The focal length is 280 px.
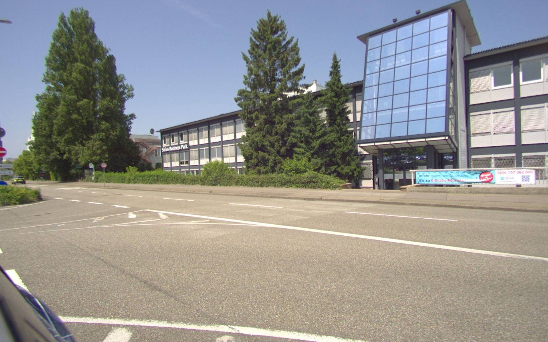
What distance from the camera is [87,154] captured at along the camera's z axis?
50907 millimetres

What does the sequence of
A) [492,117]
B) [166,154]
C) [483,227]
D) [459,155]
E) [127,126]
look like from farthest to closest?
[127,126] → [166,154] → [492,117] → [459,155] → [483,227]

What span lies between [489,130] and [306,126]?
1474 cm

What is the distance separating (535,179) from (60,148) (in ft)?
204

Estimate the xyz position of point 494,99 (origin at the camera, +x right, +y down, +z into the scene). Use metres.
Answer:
(18.06, -5.52, 22.86)

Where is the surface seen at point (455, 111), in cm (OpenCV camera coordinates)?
(1382, -426, 2113)

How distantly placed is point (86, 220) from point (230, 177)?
15833 millimetres

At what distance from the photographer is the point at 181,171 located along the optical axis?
176ft

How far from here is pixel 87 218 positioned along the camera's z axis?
10221 mm

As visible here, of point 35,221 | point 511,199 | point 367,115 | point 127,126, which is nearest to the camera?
point 35,221

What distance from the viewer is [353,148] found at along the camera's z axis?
27.3 metres

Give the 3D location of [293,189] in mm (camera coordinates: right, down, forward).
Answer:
(1674, 1376, 20164)

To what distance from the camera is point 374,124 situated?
82.8 feet

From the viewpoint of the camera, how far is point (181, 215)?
1045 centimetres

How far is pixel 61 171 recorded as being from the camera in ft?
179

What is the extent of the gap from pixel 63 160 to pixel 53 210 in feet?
162

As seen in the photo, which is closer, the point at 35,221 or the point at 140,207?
the point at 35,221

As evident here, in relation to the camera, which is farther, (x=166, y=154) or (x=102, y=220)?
(x=166, y=154)

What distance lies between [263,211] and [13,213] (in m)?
10.6

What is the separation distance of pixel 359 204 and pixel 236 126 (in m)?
32.6

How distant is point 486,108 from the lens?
23.2 metres

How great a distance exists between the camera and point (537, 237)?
5.97 meters

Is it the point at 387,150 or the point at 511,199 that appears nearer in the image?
the point at 511,199
